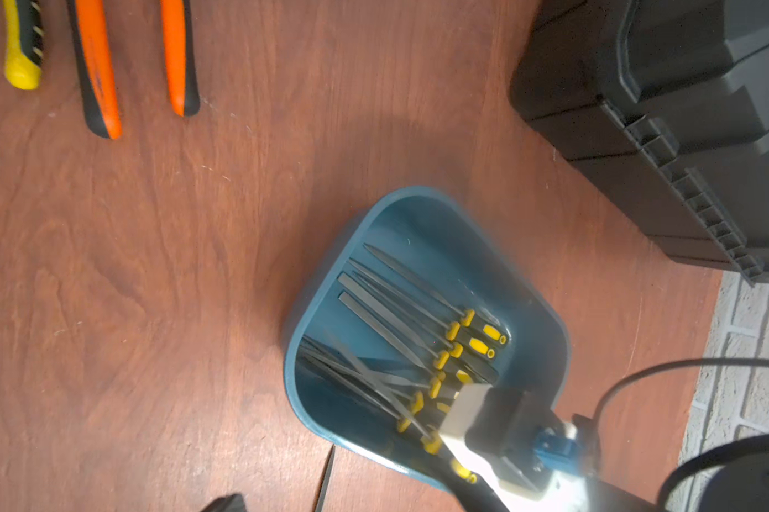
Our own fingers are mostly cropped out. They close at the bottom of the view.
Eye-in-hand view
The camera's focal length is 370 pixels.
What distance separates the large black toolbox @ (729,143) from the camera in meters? The camera depth at the large black toolbox is 0.272 metres.
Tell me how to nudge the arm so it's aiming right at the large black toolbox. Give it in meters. Aligning the claw with the large black toolbox in the gripper's frame takes 0.225 metres right and 0.056 metres up.
